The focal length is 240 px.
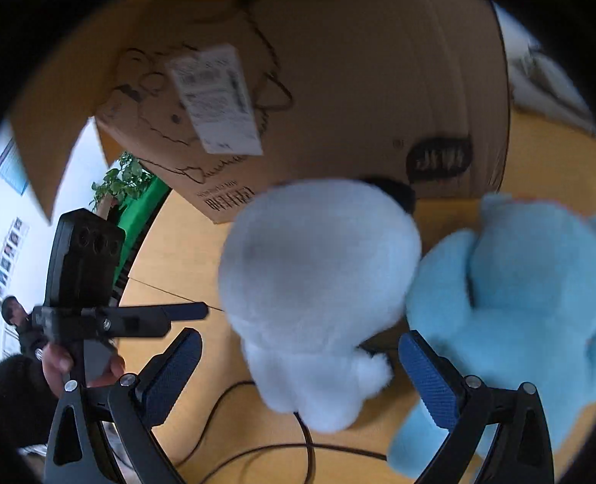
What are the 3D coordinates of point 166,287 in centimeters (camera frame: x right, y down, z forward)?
(-29.2, 9.8, 45.8)

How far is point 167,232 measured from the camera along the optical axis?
58.7 centimetres

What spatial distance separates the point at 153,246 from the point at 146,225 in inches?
24.23

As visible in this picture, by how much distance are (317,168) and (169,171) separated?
0.231 metres

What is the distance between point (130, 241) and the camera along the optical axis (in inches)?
39.73

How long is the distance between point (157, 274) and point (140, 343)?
178mm

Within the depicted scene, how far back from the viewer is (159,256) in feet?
1.784

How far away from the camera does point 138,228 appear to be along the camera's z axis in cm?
104.8

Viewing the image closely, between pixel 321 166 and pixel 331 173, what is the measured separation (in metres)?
0.016

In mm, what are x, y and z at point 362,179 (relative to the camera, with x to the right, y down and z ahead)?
(77, -76, 269)

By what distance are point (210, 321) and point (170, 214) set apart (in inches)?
17.06

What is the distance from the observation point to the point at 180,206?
24.49 inches

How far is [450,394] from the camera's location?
0.188 ft

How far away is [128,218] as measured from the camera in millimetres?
1108

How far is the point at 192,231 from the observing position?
1.671 ft

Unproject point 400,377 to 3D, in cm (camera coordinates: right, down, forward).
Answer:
(11.1, 14.5, 20.6)

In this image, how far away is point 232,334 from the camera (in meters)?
0.331

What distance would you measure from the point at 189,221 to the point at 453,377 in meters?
0.588
